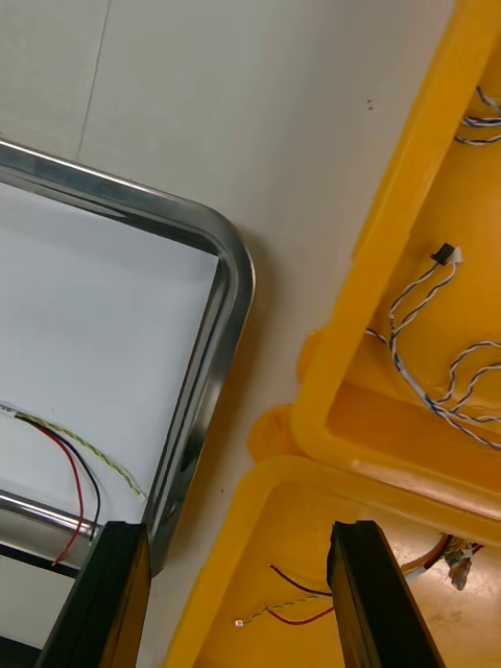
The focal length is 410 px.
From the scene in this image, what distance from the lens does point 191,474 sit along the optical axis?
241 millimetres

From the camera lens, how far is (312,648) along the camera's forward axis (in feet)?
1.038

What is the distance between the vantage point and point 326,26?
198 millimetres

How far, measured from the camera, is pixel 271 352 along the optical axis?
0.250 meters

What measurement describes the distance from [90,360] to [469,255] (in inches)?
9.01

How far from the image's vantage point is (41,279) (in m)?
0.244

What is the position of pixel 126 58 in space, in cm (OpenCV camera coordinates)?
(-5.9, -14.1, 20.9)

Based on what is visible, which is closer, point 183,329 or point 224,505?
point 183,329

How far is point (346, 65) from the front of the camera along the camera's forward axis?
7.98 inches

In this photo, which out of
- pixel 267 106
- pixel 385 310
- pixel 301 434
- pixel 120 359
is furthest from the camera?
pixel 120 359

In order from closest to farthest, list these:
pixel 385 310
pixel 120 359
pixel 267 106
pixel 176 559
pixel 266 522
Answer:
1. pixel 267 106
2. pixel 385 310
3. pixel 120 359
4. pixel 266 522
5. pixel 176 559

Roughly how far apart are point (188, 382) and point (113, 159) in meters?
0.134

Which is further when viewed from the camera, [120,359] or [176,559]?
[176,559]

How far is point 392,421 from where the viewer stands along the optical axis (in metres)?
0.221

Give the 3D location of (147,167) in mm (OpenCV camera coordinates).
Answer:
(-51, -91, 224)

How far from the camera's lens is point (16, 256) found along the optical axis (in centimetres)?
24.1

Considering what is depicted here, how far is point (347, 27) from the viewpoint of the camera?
198 millimetres

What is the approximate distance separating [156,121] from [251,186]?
60 millimetres

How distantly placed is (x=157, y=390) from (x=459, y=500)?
0.175m

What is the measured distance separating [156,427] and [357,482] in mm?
132

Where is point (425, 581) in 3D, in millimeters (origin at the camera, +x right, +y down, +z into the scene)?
(130, 176, 289)

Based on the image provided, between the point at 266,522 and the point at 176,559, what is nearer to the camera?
the point at 266,522

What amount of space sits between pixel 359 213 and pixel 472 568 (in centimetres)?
25.5
